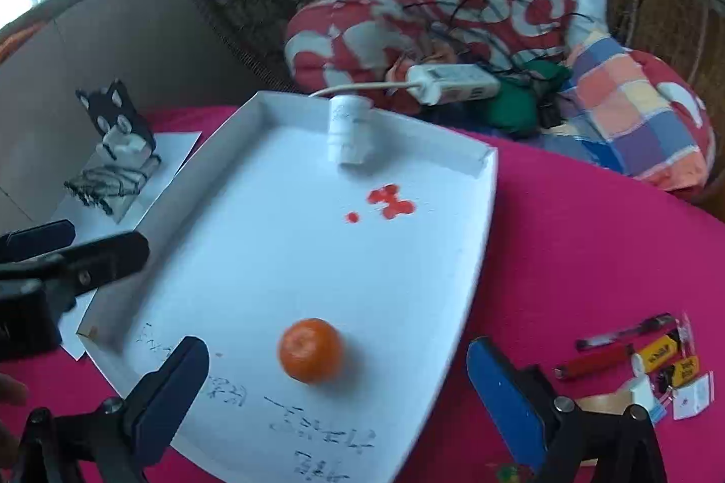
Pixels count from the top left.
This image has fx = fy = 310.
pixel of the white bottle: (348, 137)
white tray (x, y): (484, 230)
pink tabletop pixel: (592, 260)
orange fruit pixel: (310, 356)
